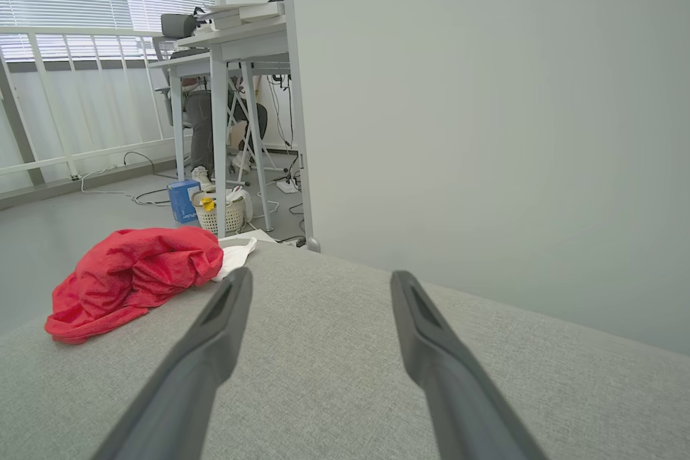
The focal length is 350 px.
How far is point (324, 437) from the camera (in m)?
0.23
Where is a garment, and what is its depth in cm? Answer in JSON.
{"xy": [197, 107], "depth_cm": 207.2}
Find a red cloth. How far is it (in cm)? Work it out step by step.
Position in the image: (147, 263)
Opposite edges: (107, 237), (145, 312)
Size in the image = sqrt((145 - 107)^2 + (312 - 237)^2) = 84 px
Actual size: about 9.4 cm
Distance = focal length * actual size / size in the image = 350 * 9.4 / 84 = 39.2 cm
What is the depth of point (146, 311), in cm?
39.3
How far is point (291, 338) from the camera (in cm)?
32.9
